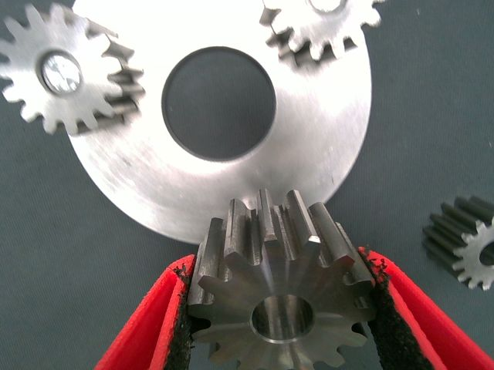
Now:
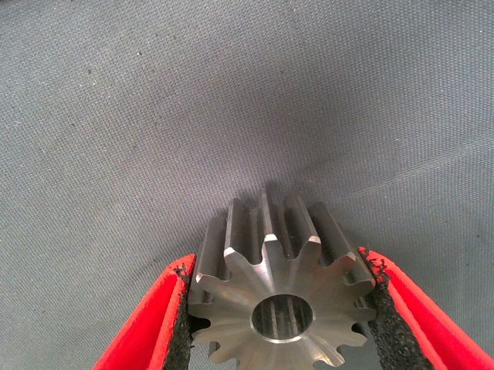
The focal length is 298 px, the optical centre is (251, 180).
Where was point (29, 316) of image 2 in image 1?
out of view
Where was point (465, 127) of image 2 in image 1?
hidden
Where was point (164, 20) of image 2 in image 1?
hidden
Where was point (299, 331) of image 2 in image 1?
moved
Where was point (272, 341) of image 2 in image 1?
moved
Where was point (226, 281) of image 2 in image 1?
moved
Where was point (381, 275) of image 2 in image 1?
on the gripper
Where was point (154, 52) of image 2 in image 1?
hidden
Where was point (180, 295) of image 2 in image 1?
on the gripper
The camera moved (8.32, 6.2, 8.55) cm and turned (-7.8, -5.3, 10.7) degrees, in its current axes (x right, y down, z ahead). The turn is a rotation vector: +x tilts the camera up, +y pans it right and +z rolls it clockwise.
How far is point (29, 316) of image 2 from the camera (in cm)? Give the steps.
Match in image 1: out of view, so can't triangulate
Depth by eye: about 12.3 cm
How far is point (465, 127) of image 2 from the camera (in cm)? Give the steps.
Match in image 1: hidden, so can't triangulate
Depth by eye: about 10.1 cm
